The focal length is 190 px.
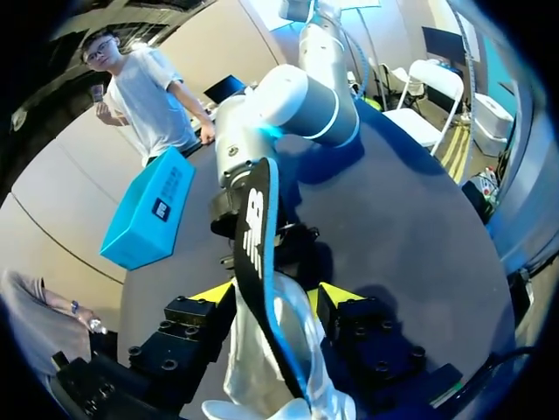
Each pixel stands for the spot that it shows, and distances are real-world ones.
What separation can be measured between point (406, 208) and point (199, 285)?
0.40 metres

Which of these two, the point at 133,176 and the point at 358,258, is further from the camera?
the point at 133,176

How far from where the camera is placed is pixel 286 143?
476 mm

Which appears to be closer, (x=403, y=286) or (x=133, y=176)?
(x=403, y=286)

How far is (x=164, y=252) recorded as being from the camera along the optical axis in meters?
0.41

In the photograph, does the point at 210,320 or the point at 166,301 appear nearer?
the point at 210,320

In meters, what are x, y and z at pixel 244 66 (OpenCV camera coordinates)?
(-0.365, -1.595, 1.507)

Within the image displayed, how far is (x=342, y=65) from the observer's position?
0.25 meters

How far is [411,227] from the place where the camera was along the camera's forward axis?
0.722 feet

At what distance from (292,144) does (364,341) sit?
1.526ft

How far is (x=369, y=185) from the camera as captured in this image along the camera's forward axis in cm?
29.2

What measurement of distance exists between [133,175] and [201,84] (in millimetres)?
1353

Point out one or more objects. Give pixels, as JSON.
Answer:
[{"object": "insole", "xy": [254, 237]}]

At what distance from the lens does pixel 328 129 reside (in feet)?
0.82

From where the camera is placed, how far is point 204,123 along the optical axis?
0.73 meters

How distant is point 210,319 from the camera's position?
7.4 centimetres

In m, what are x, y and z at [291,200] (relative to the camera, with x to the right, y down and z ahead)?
(0.025, -0.026, 0.349)

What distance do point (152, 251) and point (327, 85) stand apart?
541 millimetres
